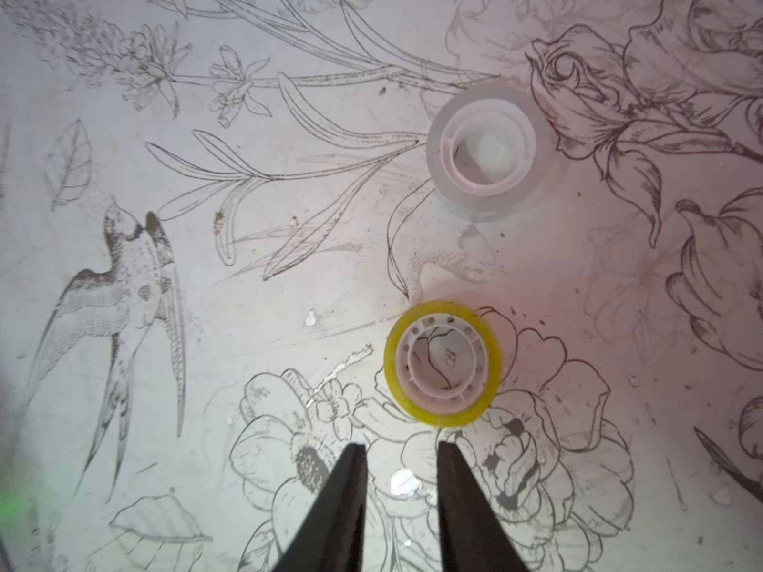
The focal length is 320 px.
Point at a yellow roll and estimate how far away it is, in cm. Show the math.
Location: (441, 418)
Edges: (384, 364), (501, 364)
Size in the image = 501 - 384 = 117 px
Actual size ≈ 4.5 cm
Distance = focal length × actual size / size in the image = 320 × 4.5 / 117 = 12.3 cm
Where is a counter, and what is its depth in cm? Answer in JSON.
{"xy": [99, 396], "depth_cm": 17.1}
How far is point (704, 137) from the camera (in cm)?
12.5
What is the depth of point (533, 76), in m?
0.138
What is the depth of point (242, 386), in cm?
15.6
